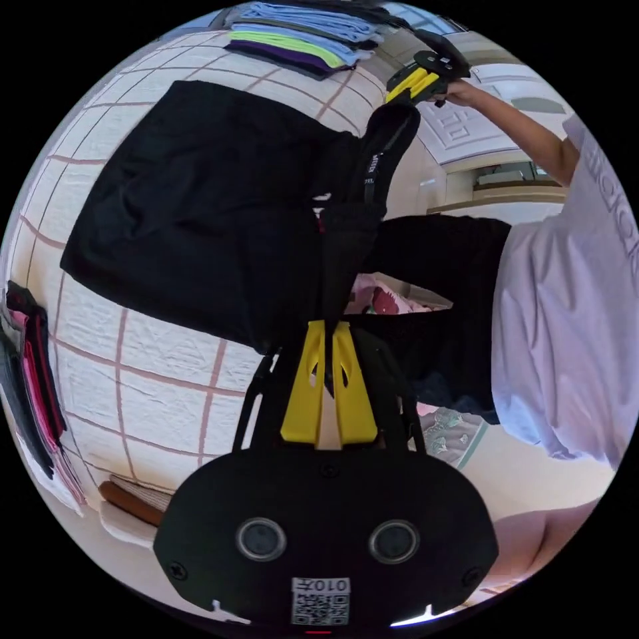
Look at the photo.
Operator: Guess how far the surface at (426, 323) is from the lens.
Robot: 12.2 inches from the camera.
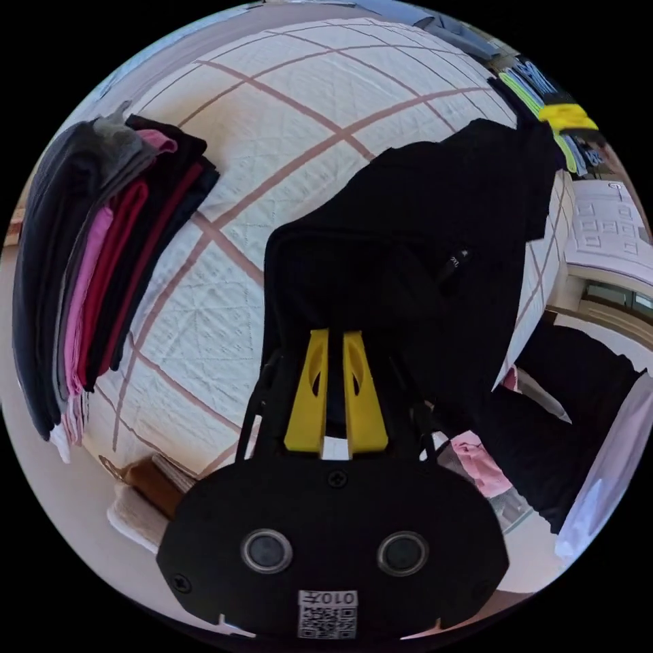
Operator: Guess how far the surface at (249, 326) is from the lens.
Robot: 6.9 inches from the camera.
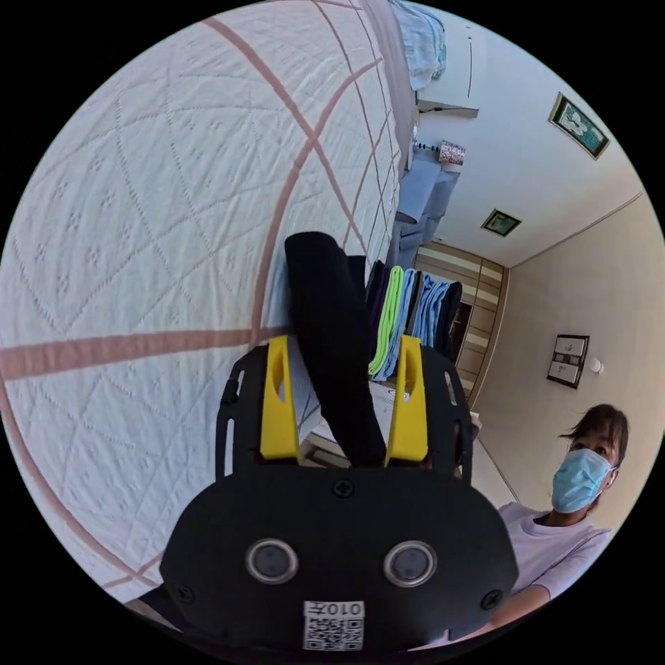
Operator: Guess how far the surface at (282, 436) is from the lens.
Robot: 2.7 inches from the camera.
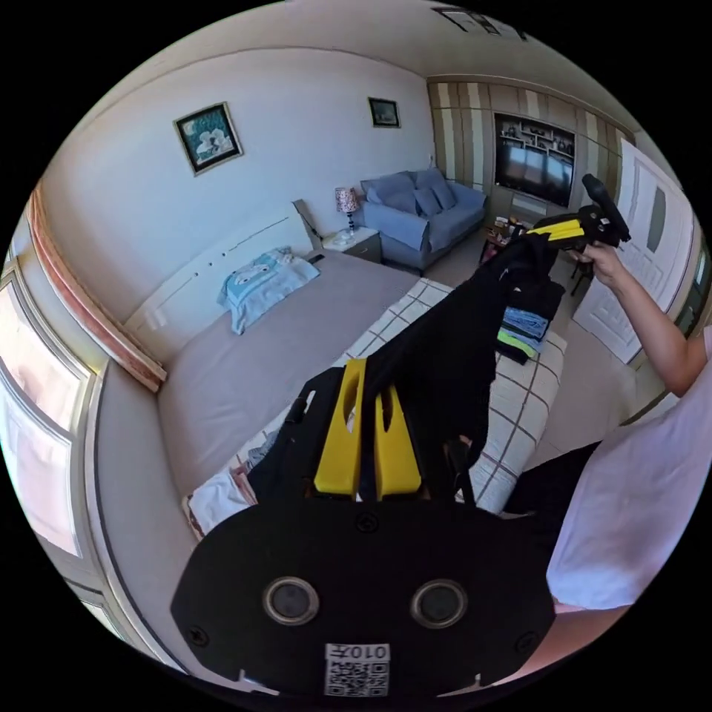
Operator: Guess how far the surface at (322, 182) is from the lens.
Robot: 60.7 inches from the camera.
